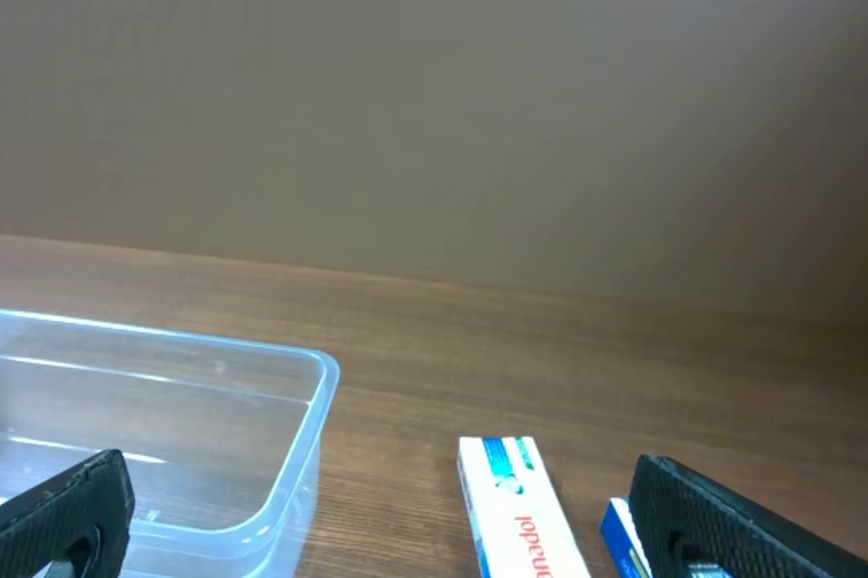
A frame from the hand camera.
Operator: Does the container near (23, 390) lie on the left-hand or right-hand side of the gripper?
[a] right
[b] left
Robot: b
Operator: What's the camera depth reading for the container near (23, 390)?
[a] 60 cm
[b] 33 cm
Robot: b
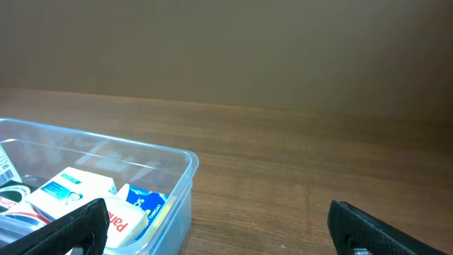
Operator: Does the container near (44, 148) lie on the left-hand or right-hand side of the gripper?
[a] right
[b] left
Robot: b
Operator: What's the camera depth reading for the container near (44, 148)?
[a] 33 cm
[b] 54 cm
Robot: a
